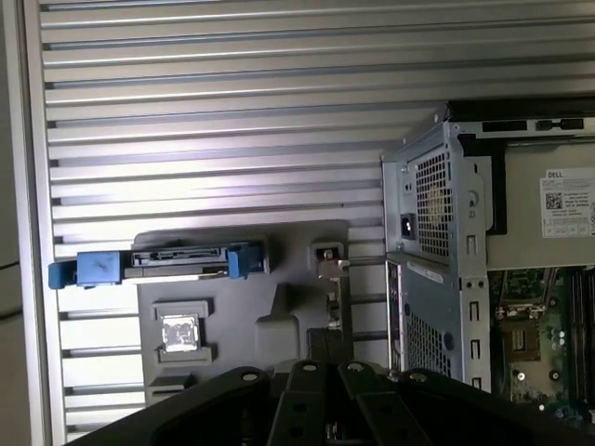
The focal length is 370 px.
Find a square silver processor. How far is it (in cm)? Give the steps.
Location: (178, 327)
Edge pixels: (161, 334), (198, 332)
Size in pixels = sqrt((198 - 161)**2 + (334 - 332)**2) = 37 px
Physical size ~ 3.6 cm
Distance from the camera = focal length * physical size / size in pixels = 370 * 3.6 / 37 = 36.0 cm
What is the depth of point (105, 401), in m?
0.38
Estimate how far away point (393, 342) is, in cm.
35.8
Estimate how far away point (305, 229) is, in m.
0.37
